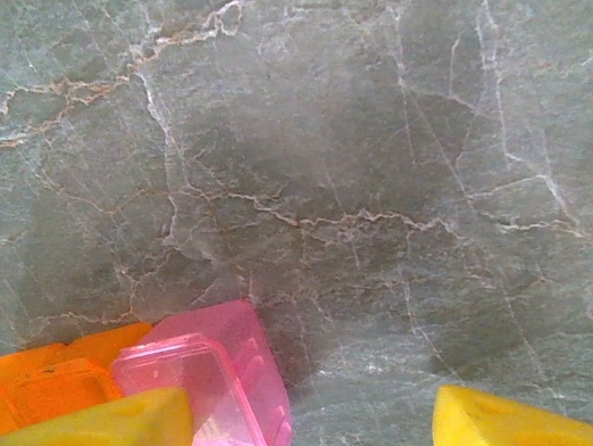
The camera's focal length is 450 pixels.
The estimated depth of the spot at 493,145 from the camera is 8.5 centimeters.
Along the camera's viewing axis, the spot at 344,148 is 9.3 centimeters out.
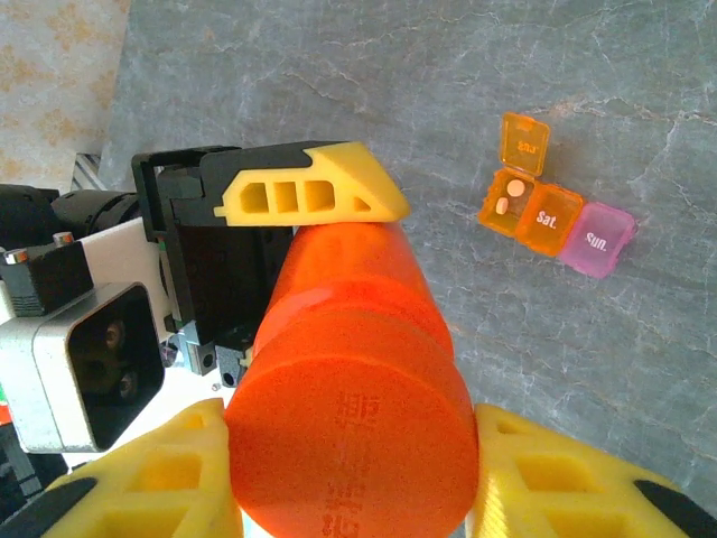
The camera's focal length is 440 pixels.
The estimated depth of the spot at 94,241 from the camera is 15.4 centimeters.
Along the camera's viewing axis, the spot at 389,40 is 34.1 centimeters out.
